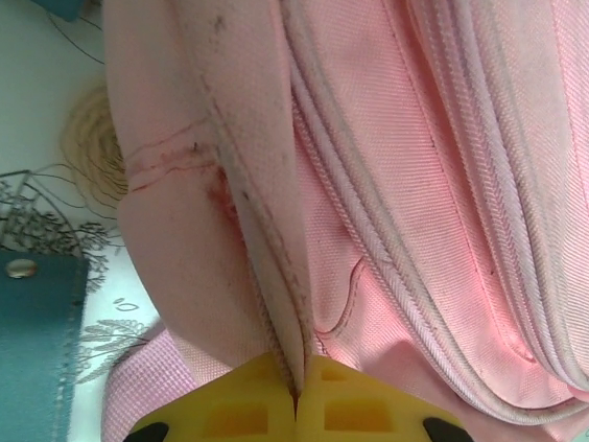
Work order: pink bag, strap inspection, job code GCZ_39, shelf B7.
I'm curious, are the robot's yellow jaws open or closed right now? The jaws are closed, pinching a piece of the pink fabric.
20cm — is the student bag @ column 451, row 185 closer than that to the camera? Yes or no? Yes
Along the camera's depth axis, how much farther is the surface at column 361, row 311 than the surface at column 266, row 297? 3.7cm
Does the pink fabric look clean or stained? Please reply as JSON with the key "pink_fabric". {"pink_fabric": "stained"}
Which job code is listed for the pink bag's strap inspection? The job code listed is GCZ_39.
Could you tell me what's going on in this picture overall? A pink fabric bag with piped seams fills most of the view, seen up close with yellow gripper jaws at the bottom edge. It rests on a white surface printed with dark plant-like drawings. A teal item with a metal snap lies to the left.
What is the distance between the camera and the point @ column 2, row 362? 9.8cm
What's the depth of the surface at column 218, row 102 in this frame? 7.5cm
